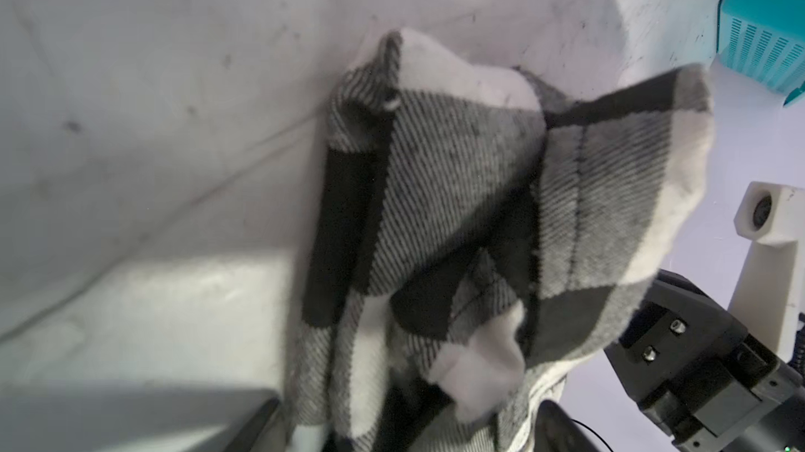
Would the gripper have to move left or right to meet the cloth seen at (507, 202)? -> Right.
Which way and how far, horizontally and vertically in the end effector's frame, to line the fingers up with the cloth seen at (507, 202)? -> Right: 2.1 cm, then up: 5.3 cm.
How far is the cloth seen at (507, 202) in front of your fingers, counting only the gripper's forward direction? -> 1.1 cm.
